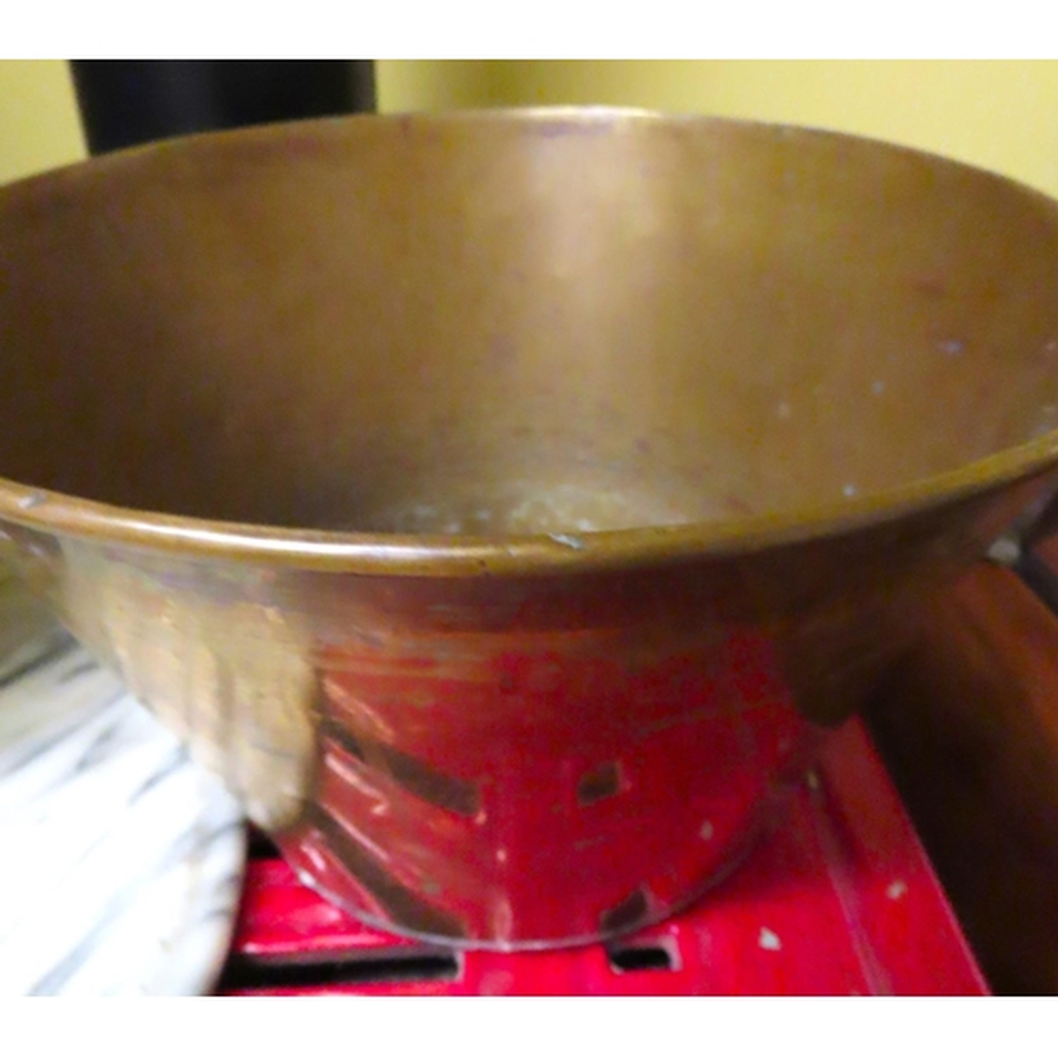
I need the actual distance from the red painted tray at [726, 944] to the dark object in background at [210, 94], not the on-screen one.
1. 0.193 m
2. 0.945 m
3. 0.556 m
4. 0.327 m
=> 4
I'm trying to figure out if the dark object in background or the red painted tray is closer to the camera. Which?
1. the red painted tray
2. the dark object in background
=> 1
